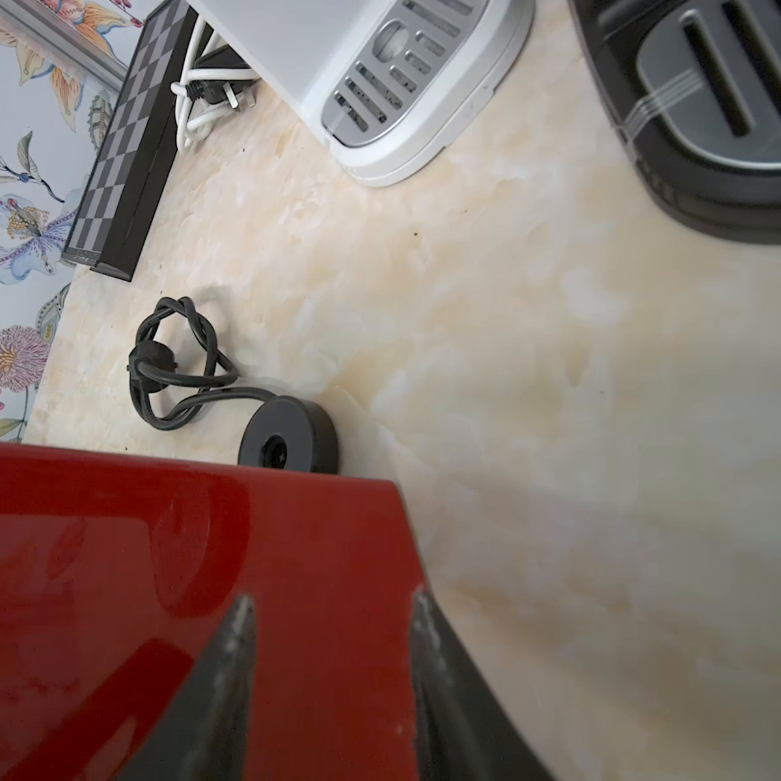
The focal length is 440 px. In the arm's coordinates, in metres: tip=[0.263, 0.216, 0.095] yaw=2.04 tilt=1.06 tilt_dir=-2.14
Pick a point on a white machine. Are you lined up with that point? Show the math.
White machine: at (386, 71)
Going straight down, the gripper lands at: (496, 604)
Error right in the picture ≈ -0.013 m
Error up in the picture ≈ 0.231 m
Picture right, in the arm's axes = (cos(yaw), sin(yaw)) = (cos(2.04), sin(2.04)) = (-0.452, 0.892)
Picture up, in the arm's axes = (-sin(yaw), cos(yaw)) = (-0.892, -0.452)
Move = error right · picture right + error up · picture up = -0.013 · (-0.452, 0.892) + 0.231 · (-0.892, -0.452) = (-0.200, -0.116) m
Target = tip + move = (0.263, 0.216) + (-0.200, -0.116) = (0.063, 0.100) m
Distance to move = √((-0.200)² + (-0.116)²) = 0.231 m
Lined up (within 0.02 m)? 0.231 ≥ 0.02, so no
